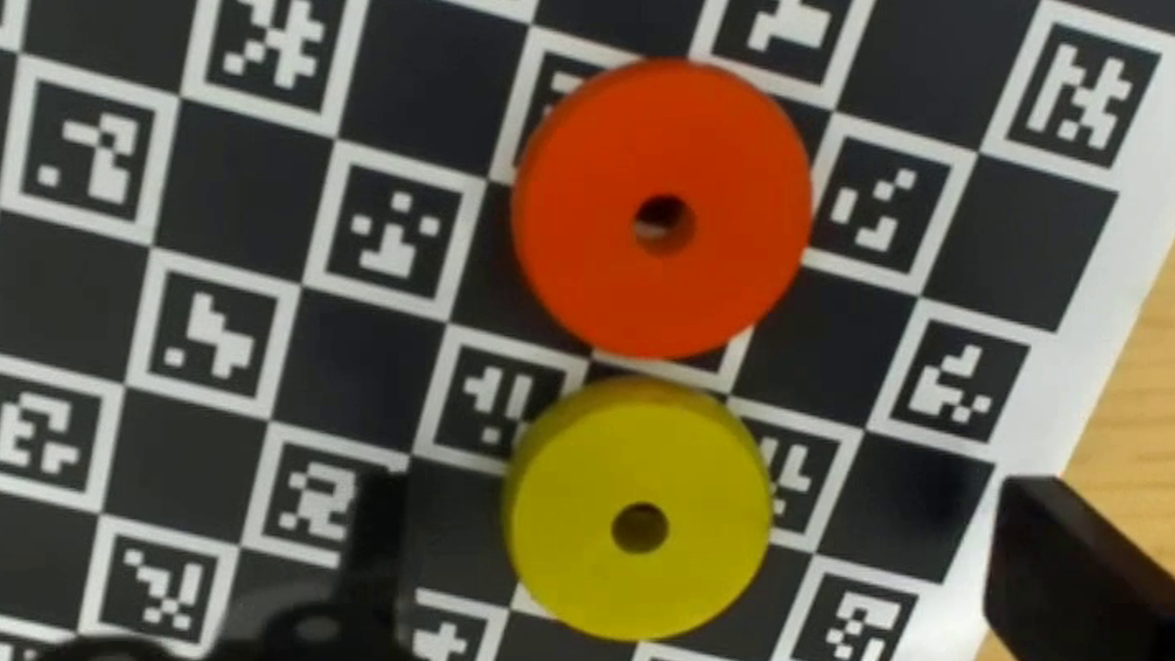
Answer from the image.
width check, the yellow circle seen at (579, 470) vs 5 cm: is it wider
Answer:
nope
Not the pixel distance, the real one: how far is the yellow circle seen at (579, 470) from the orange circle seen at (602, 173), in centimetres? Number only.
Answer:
4.0
